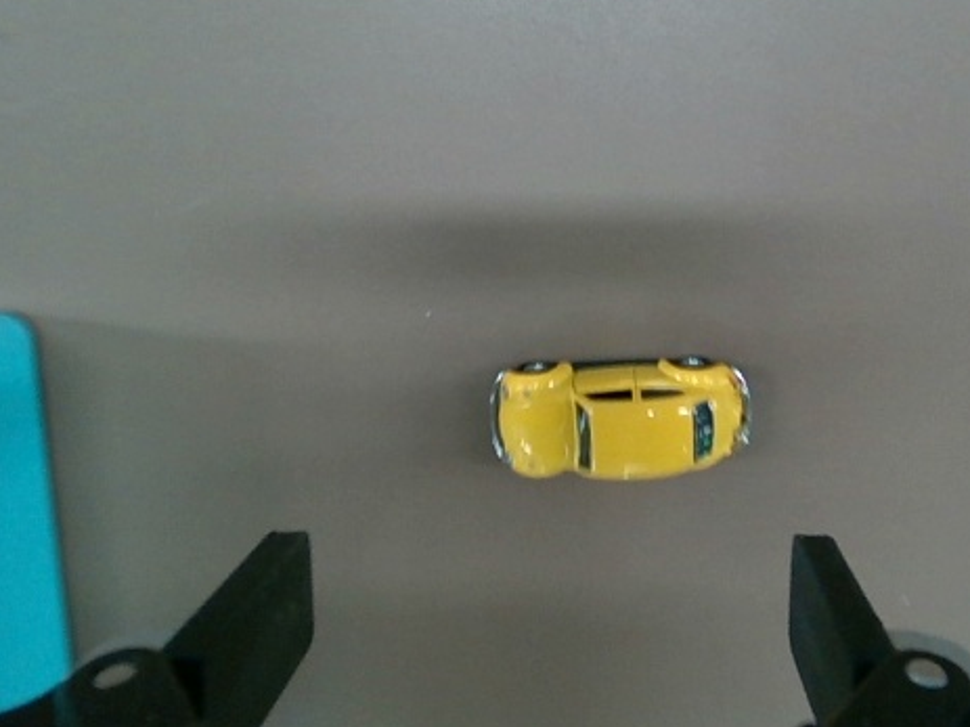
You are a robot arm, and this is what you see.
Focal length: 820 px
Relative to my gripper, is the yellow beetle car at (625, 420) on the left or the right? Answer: right
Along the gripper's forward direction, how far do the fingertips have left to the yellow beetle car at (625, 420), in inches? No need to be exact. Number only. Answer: 7
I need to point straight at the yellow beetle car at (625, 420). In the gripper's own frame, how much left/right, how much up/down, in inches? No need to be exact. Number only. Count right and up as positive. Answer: [1, -1]
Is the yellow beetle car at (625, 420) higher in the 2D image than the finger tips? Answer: yes
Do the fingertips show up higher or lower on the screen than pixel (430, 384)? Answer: lower
